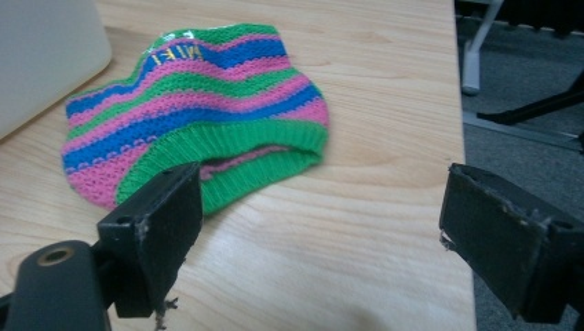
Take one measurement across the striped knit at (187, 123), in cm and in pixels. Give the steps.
Physical span ≈ 15.3 cm
Opposite edges: (67, 179), (299, 72)
Span in pixels = √((299 - 67)² + (179 - 72)²) = 255 px
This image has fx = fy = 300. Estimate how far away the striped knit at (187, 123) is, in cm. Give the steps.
Depth = focal length × physical span / span in pixels = 300 × 15.3 / 255 = 18.0 cm
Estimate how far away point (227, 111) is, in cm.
18.4
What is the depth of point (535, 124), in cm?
111.5
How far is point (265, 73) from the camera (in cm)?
21.4
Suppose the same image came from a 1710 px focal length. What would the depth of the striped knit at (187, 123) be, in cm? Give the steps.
Depth = focal length × physical span / span in pixels = 1710 × 15.3 / 255 = 102.6 cm
